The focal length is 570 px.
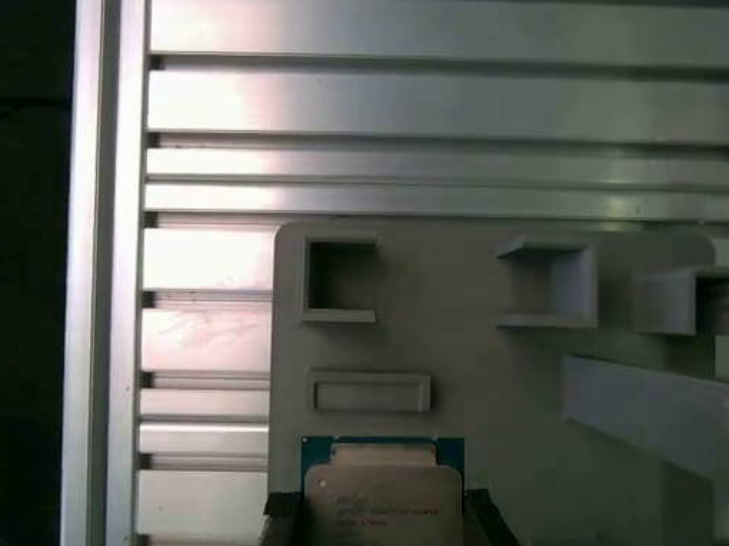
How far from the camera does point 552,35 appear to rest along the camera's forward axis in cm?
29.5

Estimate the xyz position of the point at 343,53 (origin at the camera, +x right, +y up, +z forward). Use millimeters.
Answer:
(-11, 111, 290)

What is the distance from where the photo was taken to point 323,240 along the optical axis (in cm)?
23.9

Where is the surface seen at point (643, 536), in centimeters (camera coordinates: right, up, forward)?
(13.6, -12.9, 27.4)

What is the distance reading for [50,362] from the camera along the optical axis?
1088 millimetres

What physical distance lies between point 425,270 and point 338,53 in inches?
4.67

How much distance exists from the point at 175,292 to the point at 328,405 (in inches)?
3.74

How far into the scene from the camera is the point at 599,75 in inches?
11.66

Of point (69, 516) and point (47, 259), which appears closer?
point (69, 516)

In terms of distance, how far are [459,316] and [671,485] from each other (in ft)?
0.44

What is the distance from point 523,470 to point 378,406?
0.08 meters

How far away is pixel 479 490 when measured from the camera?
0.15 m

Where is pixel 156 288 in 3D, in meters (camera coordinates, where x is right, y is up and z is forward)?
(-0.103, -0.008, 0.278)

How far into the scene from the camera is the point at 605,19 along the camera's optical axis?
0.30m

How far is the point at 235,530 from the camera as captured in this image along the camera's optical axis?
0.27 meters

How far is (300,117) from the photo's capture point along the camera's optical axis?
287 mm

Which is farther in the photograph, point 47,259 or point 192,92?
point 47,259

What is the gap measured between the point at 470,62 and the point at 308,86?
8.4cm

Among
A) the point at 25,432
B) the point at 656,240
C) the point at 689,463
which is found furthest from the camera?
the point at 25,432

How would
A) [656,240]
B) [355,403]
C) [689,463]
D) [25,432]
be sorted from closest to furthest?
[689,463] → [355,403] → [656,240] → [25,432]

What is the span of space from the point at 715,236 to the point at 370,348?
18.6 centimetres

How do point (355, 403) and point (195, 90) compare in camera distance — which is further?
point (195, 90)

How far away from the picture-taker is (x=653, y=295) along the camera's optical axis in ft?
0.88
